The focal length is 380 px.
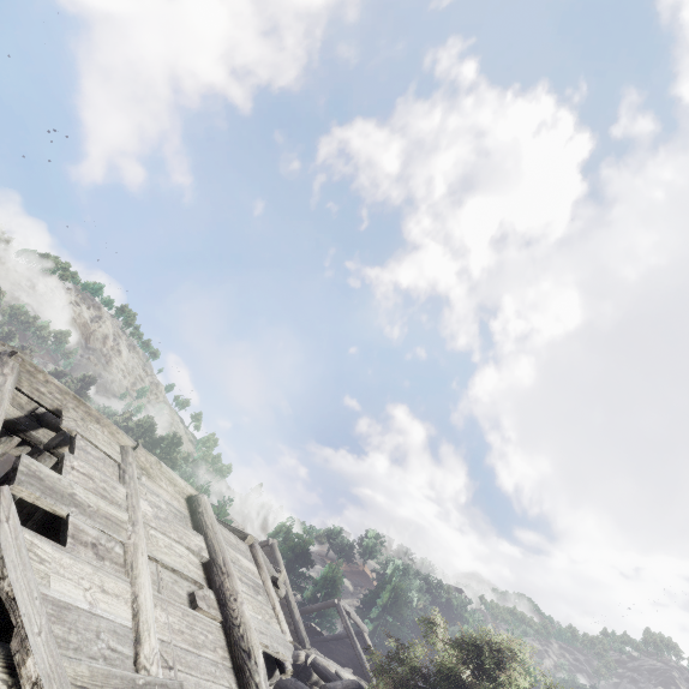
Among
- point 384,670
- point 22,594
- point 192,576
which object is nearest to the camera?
point 22,594

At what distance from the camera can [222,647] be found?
19.0 feet

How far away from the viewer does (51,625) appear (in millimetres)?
3505

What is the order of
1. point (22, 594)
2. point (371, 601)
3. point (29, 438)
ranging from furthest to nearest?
1. point (371, 601)
2. point (29, 438)
3. point (22, 594)

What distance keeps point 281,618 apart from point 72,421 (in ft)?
19.9

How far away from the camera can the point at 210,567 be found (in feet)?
23.1

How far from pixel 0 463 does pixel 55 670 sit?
46978 millimetres

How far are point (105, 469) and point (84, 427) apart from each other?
2.79 feet

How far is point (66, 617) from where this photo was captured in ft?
12.5

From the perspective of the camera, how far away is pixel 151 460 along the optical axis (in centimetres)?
776

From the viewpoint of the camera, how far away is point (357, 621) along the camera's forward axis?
27.5 meters

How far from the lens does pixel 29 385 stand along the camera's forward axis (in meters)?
6.15

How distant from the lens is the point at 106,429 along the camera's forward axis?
7071 mm

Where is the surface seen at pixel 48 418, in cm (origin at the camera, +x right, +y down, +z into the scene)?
(-749, 186, 968)

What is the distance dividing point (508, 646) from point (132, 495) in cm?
1441

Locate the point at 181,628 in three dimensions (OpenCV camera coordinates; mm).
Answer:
(-2216, 3856, 5264)

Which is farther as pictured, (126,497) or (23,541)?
(126,497)

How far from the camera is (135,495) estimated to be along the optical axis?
6.37m

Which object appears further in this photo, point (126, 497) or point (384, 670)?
point (384, 670)

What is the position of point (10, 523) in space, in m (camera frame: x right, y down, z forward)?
(-3.23, 1.73, 3.71)

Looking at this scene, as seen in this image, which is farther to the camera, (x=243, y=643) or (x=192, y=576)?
(x=192, y=576)

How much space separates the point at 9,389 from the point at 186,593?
13.2 ft

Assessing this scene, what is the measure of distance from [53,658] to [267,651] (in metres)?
4.94
